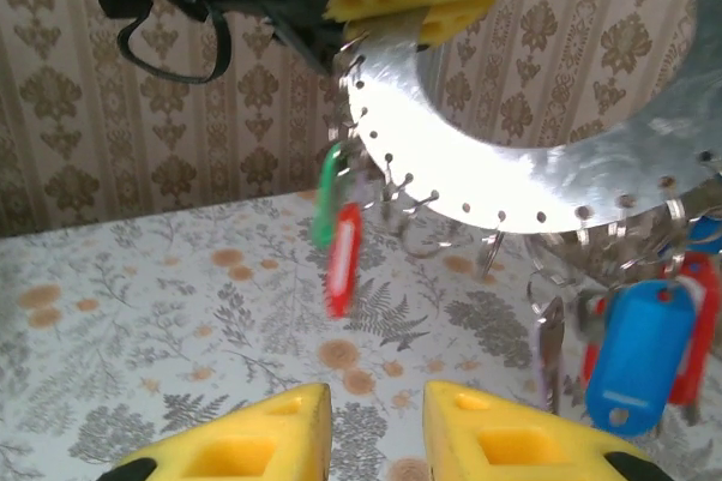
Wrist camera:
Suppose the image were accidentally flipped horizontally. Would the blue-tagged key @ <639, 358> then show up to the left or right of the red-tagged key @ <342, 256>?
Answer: left
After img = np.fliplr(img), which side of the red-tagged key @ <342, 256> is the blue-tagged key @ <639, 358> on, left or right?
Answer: left
